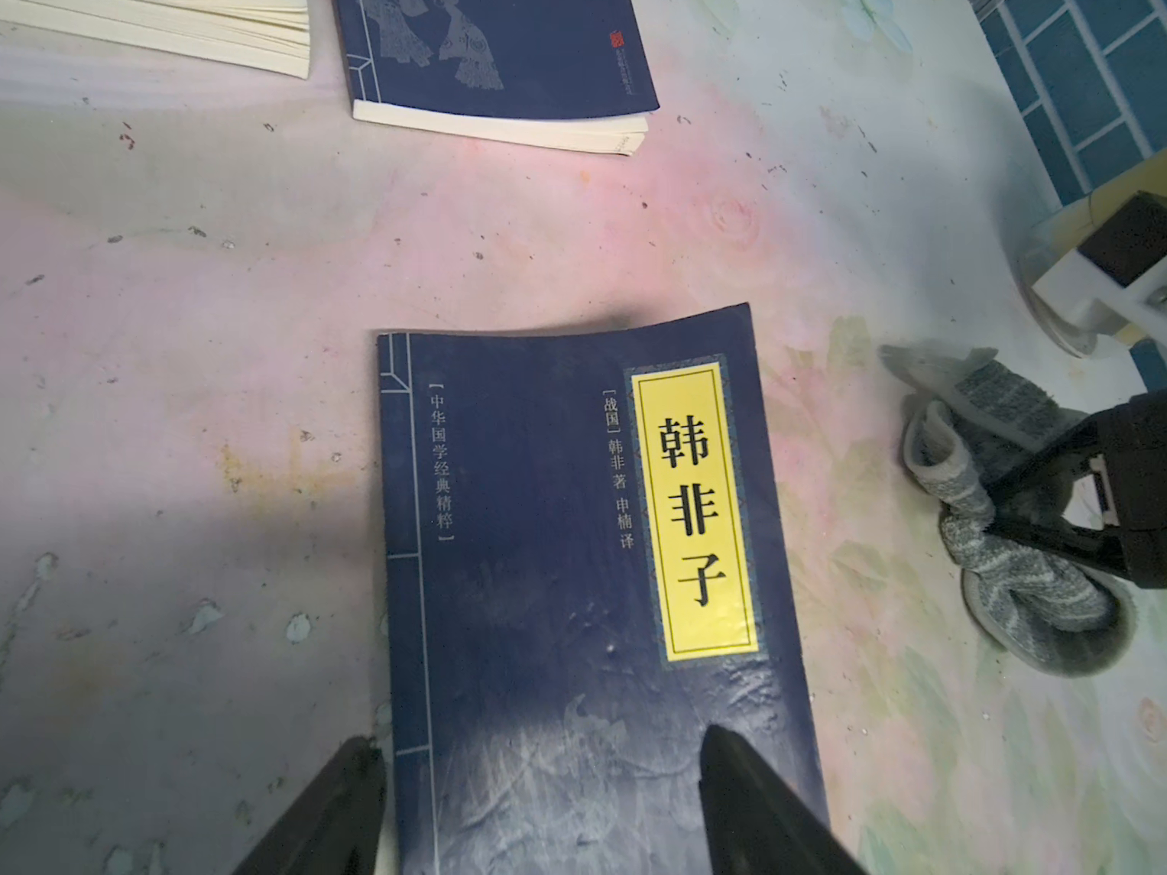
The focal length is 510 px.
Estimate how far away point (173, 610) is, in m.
0.131
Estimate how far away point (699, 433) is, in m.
0.171
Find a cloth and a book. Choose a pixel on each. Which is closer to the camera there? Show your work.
Cloth: at (1045, 605), depth ~ 25.0 cm
Book: at (591, 624), depth ~ 16.0 cm
Comparison: 16.0 < 25.0
Closer to the camera: book
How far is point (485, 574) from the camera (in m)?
0.157
